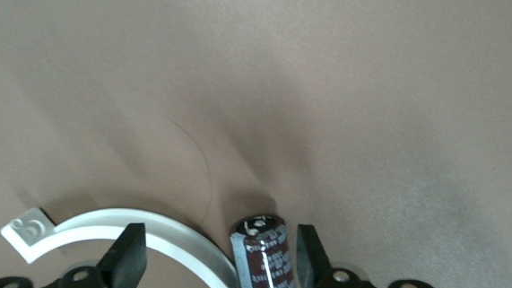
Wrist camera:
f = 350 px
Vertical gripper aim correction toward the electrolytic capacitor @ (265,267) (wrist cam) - Down
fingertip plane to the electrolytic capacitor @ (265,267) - 0.7 cm
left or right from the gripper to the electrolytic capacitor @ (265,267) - Right
